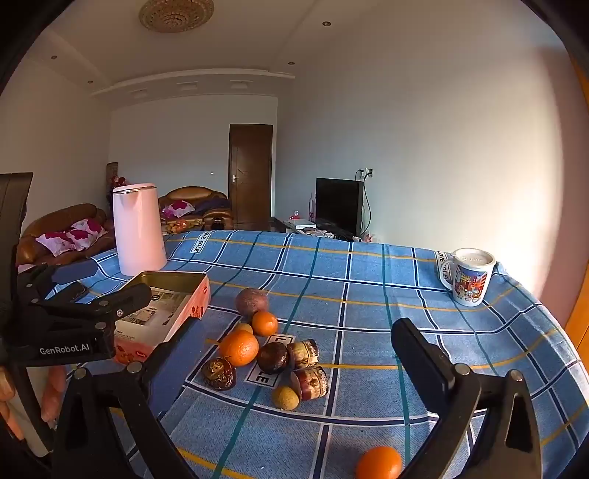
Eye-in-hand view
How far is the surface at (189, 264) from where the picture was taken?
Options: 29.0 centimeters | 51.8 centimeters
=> 51.8 centimeters
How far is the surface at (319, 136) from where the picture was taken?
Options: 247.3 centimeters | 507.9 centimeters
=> 247.3 centimeters
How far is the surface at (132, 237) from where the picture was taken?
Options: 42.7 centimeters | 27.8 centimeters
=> 42.7 centimeters
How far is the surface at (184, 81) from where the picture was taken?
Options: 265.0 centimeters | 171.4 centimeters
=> 265.0 centimeters
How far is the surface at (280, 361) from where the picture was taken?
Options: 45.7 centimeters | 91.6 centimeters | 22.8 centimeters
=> 22.8 centimeters
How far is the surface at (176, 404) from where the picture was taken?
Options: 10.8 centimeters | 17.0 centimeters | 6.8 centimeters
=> 17.0 centimeters
